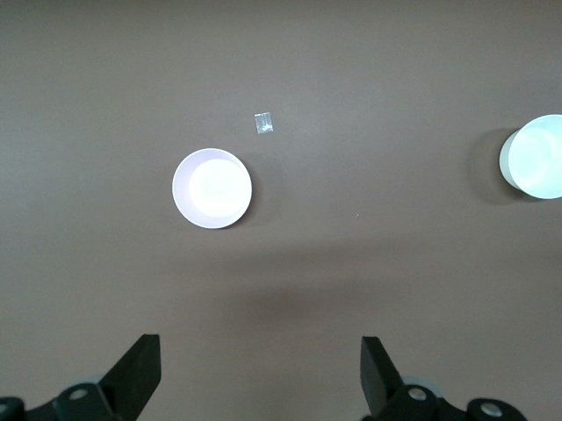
Please estimate how far the spot at pixel (363, 251) lies from the spot at pixel (529, 344). I need it in cm. Roughly is fine. Number only. Answer: 31
How far away does the spot at pixel (363, 251) sit from the point where this was shot? I need it in cm. Roughly is fine. Number only. Answer: 54
Depth to the spot at pixel (399, 14), please. I need it in cm. Roughly is fine. Number only. Answer: 50
What's the distance from my viewpoint to the spot at pixel (529, 344)? I need it in cm. Roughly is fine. Number only. Answer: 55
What depth does the camera see the spot at pixel (277, 127) at? I need it in cm. Roughly is fine. Number only. Answer: 53
Check: the spot at pixel (141, 303) nearer than 30 cm to camera? Reply YES or NO. Answer: NO
